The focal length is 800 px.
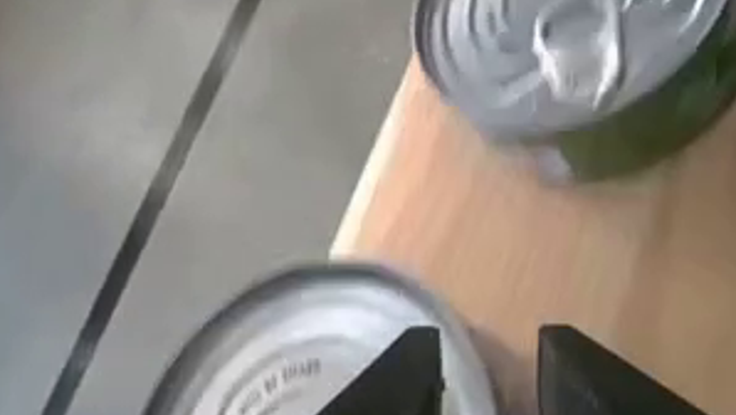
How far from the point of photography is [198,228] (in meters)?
1.709

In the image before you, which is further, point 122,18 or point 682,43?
point 122,18

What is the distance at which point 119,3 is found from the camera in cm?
225.7

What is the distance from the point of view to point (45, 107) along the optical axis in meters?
2.228

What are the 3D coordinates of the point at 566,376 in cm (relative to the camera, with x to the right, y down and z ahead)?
(2.2, 1.9, 8.7)

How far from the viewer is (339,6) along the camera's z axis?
1760 mm

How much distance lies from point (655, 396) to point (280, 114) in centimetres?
166.6

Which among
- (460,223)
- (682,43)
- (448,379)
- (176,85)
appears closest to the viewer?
(448,379)

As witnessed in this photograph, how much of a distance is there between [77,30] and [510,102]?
7.608 ft

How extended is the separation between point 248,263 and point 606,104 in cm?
144.5

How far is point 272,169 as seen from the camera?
1.664m

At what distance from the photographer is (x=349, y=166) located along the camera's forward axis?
155.1cm

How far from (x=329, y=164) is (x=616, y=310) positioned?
1.401m

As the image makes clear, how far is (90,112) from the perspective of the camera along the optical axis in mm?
2107

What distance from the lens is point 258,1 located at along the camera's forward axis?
75.68 inches

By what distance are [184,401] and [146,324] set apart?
5.154 feet

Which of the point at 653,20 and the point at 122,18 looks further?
the point at 122,18

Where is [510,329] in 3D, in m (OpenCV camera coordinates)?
(0.037, 0.032, 0.205)

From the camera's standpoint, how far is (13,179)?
2.162 meters

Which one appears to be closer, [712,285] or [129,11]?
[712,285]

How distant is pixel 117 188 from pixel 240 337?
1829 mm

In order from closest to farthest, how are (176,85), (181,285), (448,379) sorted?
(448,379), (181,285), (176,85)

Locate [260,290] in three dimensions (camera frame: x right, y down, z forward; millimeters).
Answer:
(-22, 17, 169)
